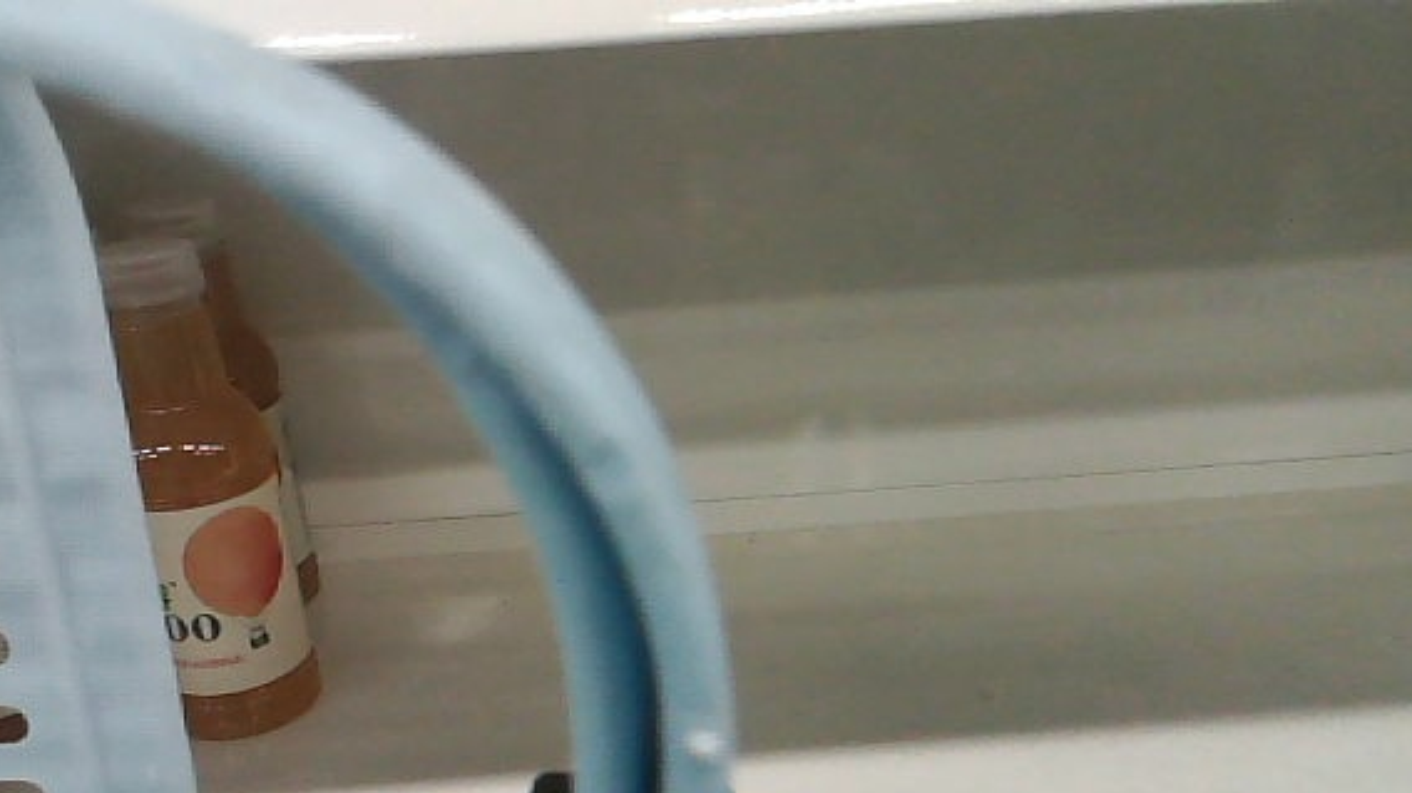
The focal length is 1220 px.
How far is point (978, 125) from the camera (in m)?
0.570
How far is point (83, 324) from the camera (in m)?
0.211
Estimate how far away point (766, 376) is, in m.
0.626
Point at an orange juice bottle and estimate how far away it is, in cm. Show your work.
Location: (200, 441)
Edges: (161, 241), (259, 731)
Size in the image = √((259 − 161)² + (731 − 241)²) = 500 px
Real size ≈ 19.0 cm
Distance from the camera = focal length × real size ÷ size in the image = 1220 × 19.0 ÷ 500 = 46.4 cm
